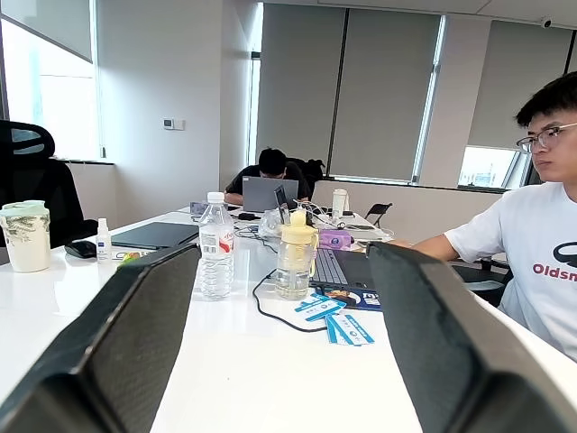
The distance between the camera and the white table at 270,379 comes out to 391 mm.
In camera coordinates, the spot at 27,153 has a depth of 1253 mm.
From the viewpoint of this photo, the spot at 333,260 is 947 mm away.
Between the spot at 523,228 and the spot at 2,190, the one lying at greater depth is the spot at 2,190.
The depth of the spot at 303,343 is 483 mm.
